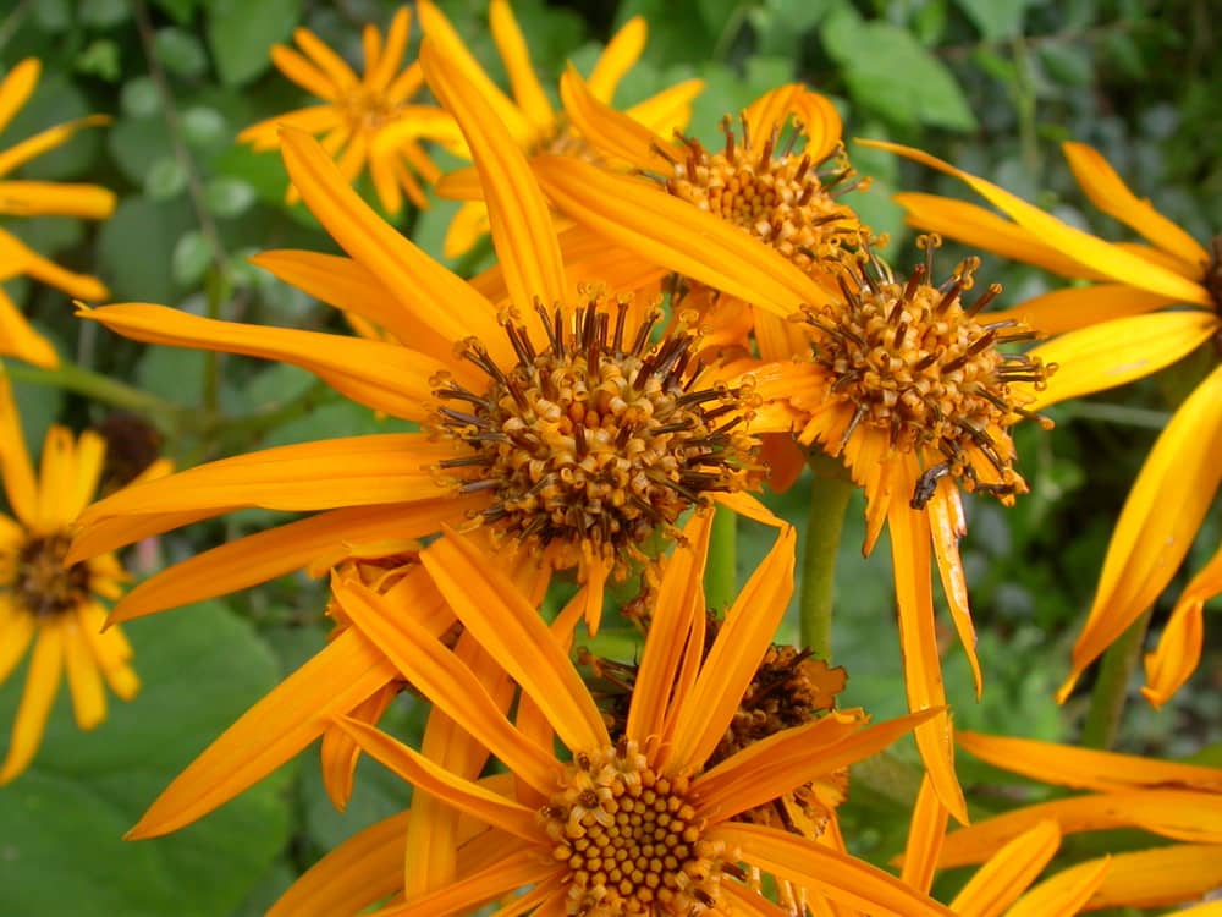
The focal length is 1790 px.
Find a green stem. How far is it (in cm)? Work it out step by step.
Position in the image: (823, 553)
Opposite edges: (815, 655), (830, 460)
Apparent size = √((830 - 815)² + (655 - 460)²) = 196 px
True size ≈ 1.8 cm
Depth = focal length · true size / apparent size = 1790 · 1.8 / 196 = 16.4 cm
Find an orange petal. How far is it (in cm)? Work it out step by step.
Position in the image: (286, 552)
Opposite edges: (114, 610), (477, 500)
Apparent size = √((477 - 114)² + (610 - 500)²) = 379 px
True size ≈ 3.1 cm
Depth = focal length · true size / apparent size = 1790 · 3.1 / 379 = 14.6 cm
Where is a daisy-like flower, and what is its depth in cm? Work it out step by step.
Position in the image: (474, 389)
Opposite edges: (88, 511), (797, 301)
Apparent size = √((797 - 88)² + (511 - 301)²) = 739 px
True size ≈ 6.2 cm
Depth = focal length · true size / apparent size = 1790 · 6.2 / 739 = 15.0 cm
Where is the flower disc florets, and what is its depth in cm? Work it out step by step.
Position in the image: (595, 433)
Opposite edges: (444, 433), (752, 438)
Apparent size = √((752 - 444)² + (438 - 433)²) = 308 px
True size ≈ 2.6 cm
Depth = focal length · true size / apparent size = 1790 · 2.6 / 308 = 15.1 cm
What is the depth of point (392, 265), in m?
0.149
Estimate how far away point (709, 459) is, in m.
0.150
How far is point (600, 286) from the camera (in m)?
0.154
